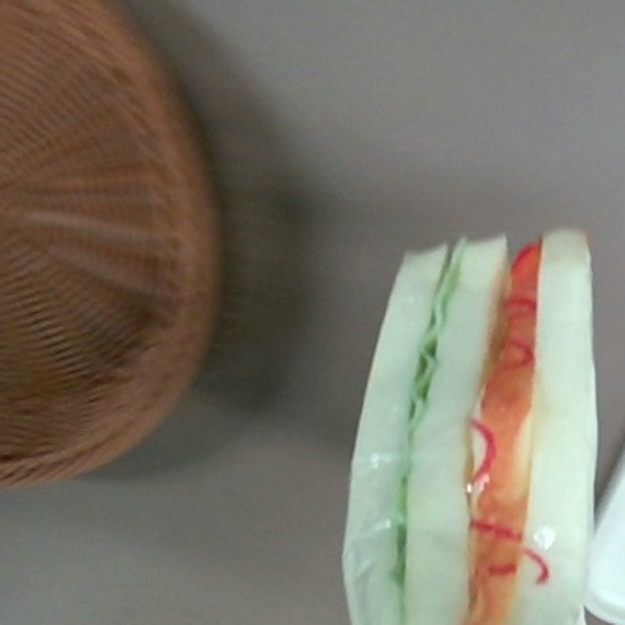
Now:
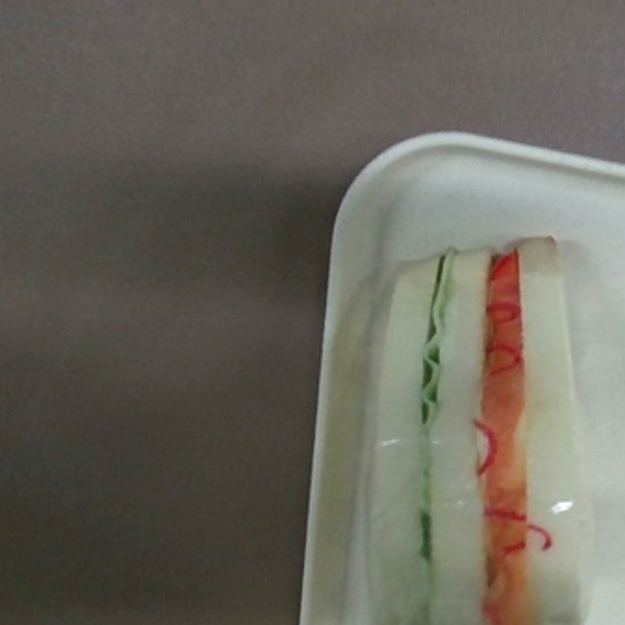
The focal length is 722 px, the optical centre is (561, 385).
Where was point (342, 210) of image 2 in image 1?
out of view
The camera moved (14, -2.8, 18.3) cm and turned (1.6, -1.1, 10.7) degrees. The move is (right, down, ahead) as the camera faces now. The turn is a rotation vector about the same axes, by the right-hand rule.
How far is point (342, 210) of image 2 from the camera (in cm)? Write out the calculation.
Match in image 1: out of view, so can't triangulate
Depth ≈ 20.7 cm
